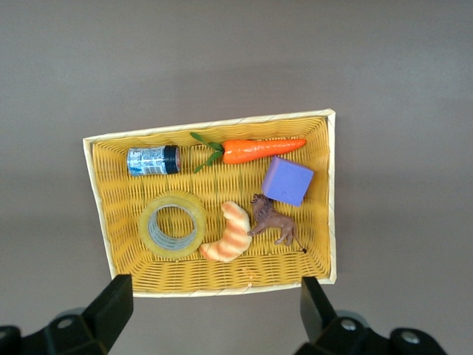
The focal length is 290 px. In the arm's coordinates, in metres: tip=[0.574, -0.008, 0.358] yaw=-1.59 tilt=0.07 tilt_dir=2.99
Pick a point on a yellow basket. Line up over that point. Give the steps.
Yellow basket: pixel (268, 266)
Spot straight below the gripper: (232, 175)
Offset right in the image ≈ 0.065 m
Offset up in the image ≈ -0.164 m
Image right, in the arm's axes = (cos(yaw), sin(yaw)) = (cos(-1.59), sin(-1.59)) = (-0.019, -1.000)
Image up, in the arm's axes = (-sin(yaw), cos(yaw)) = (1.000, -0.019)
Move = offset right × image right + offset up × image up = 0.065 × (-0.019, -1.000) + (-0.164) × (1.000, -0.019) = (-0.165, -0.062) m
New position = tip + move = (0.574, -0.008) + (-0.165, -0.062) = (0.409, -0.070) m
Length of the move = √((-0.165)² + (-0.062)²) = 0.176 m
Lined up before moving (within 0.02 m)? 0.176 ≥ 0.02, so no
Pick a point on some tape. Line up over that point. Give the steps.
Tape: pixel (165, 245)
Spot straight below the gripper: (232, 175)
Offset right in the image ≈ -0.117 m
Offset up in the image ≈ -0.115 m
Image right, in the arm's axes = (cos(yaw), sin(yaw)) = (cos(-1.59), sin(-1.59)) = (-0.019, -1.000)
Image up, in the arm's axes = (-sin(yaw), cos(yaw)) = (1.000, -0.019)
Move = offset right × image right + offset up × image up = -0.117 × (-0.019, -1.000) + (-0.115) × (1.000, -0.019) = (-0.113, 0.119) m
New position = tip + move = (0.574, -0.008) + (-0.113, 0.119) = (0.461, 0.111) m
Length of the move = √((-0.113)² + 0.119²) = 0.164 m
Lined up before moving (within 0.02 m)? 0.164 ≥ 0.02, so no
